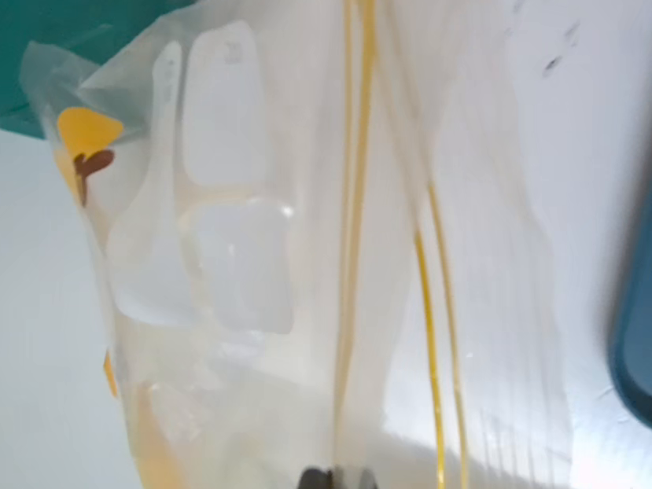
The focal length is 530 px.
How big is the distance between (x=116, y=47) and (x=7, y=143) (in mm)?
127

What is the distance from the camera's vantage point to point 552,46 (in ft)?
0.727

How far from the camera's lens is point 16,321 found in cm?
32.1

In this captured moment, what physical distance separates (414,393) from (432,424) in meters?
0.017

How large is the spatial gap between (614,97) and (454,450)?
173mm

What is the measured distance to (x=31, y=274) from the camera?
31.1 cm

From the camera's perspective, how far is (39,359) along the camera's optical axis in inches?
12.73

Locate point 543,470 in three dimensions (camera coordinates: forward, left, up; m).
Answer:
(0.265, -0.107, -0.102)

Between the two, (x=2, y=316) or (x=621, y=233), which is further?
(x=2, y=316)

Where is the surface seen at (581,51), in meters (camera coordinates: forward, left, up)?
(0.219, -0.111, 0.079)

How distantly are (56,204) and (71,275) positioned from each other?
0.126 ft

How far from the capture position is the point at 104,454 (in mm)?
327

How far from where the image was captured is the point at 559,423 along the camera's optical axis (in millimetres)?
259

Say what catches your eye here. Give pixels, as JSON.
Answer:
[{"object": "clear resealable bag", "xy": [322, 218]}]

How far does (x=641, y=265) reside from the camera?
231mm

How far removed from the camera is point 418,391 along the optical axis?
0.883 feet

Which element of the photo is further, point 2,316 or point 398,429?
point 2,316
